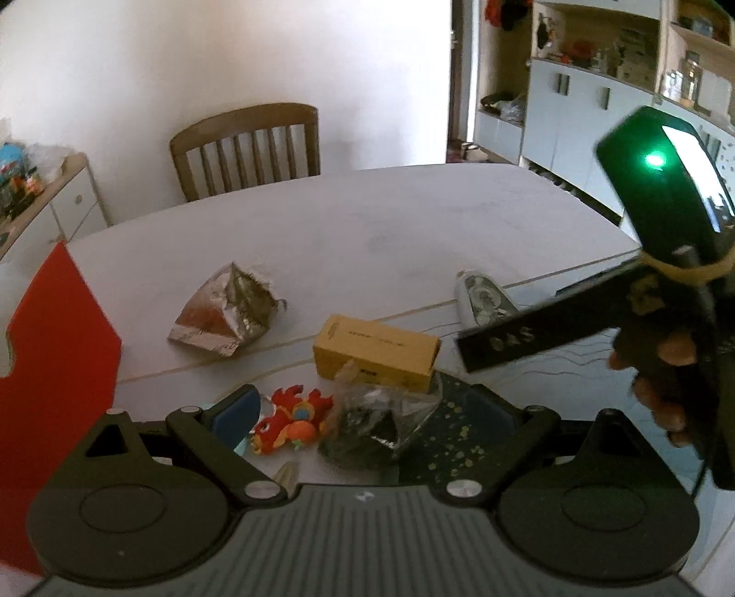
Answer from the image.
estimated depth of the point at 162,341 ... 242 millimetres
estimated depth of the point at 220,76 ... 792 millimetres
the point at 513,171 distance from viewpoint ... 476 millimetres
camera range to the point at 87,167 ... 758 millimetres
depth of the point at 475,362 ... 135 millimetres
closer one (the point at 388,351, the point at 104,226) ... The point at 388,351
